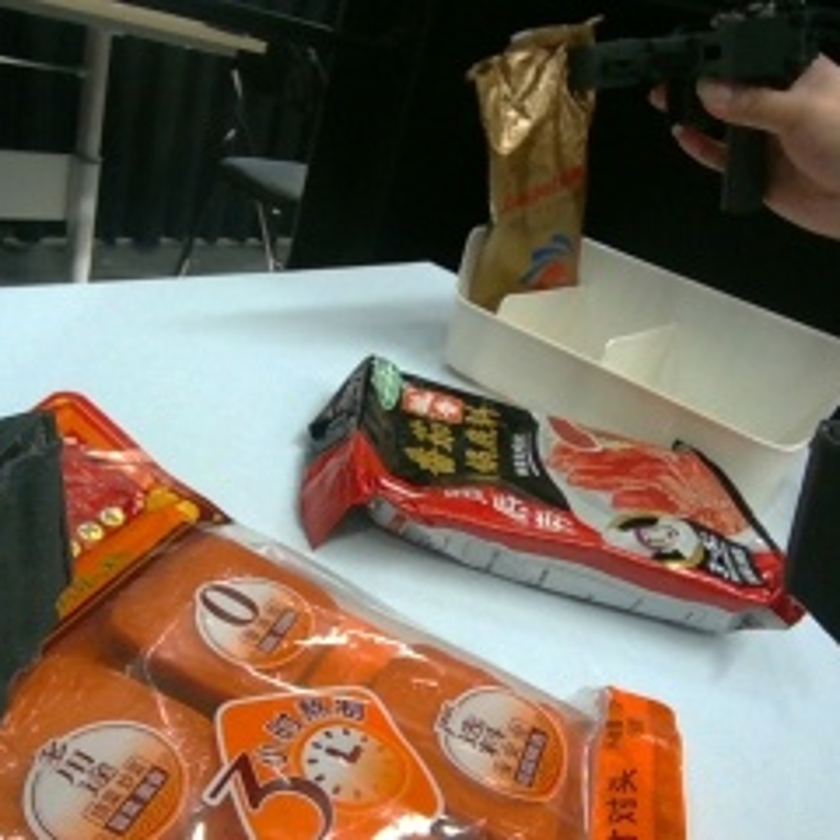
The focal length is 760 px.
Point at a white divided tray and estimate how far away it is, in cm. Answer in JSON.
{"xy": [680, 362], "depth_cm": 52.8}
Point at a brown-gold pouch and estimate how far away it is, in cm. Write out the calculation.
Position in the image: (533, 159)
Endpoints: (488, 166), (586, 166)
Apparent span = 586 - 488 = 98 px
Actual span ≈ 6.1 cm
Distance from the camera = focal length · actual span / apparent span = 760 · 6.1 / 98 = 47.3 cm
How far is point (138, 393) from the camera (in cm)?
37.1
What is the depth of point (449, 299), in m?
0.655
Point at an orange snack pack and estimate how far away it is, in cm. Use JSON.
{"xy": [306, 701], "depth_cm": 20.3}
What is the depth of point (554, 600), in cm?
31.0
